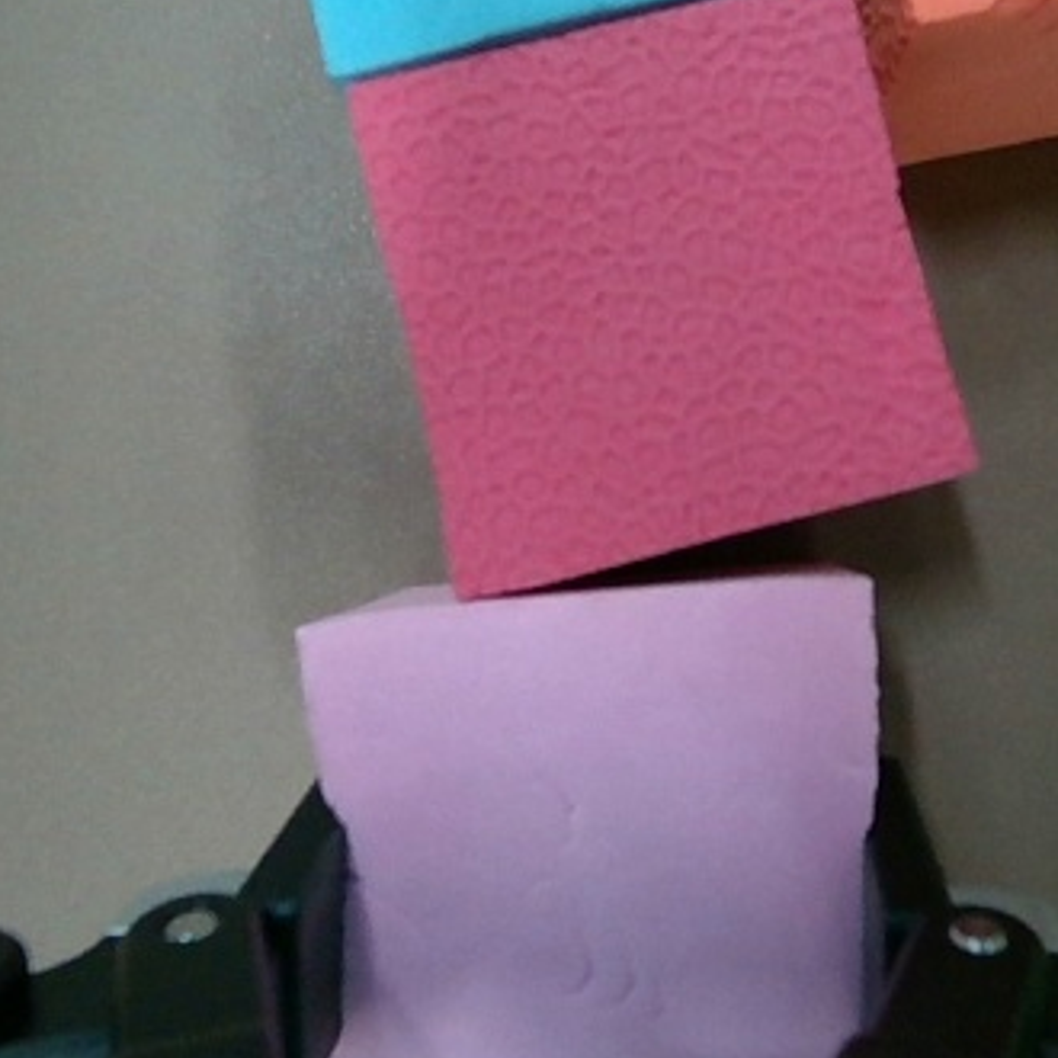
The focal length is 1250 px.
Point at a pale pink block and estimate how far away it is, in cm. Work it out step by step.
Position in the image: (597, 793)
Endpoints: (352, 876), (862, 851)
Span in pixels = √((862 - 352)² + (876 - 851)²) = 511 px
Actual span ≈ 5.4 cm
Distance = focal length · actual span / span in pixels = 1250 · 5.4 / 511 = 13.2 cm
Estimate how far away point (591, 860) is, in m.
0.130
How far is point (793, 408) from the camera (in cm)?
13.7
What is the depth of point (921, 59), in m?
0.155
